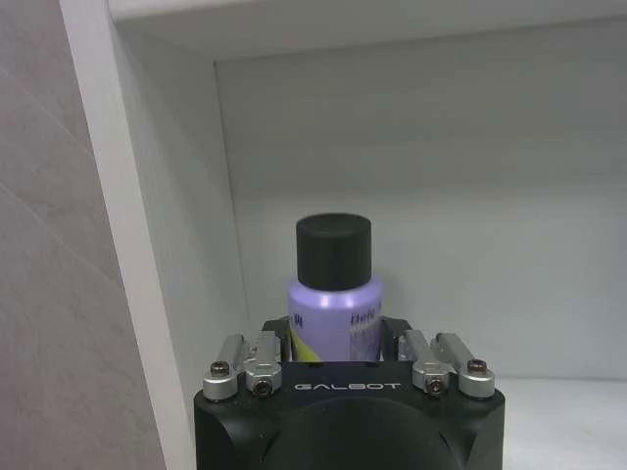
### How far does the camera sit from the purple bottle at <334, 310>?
6.4in

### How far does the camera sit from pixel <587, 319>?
8.7in

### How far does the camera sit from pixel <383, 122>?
8.2in

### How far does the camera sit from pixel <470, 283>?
8.9in

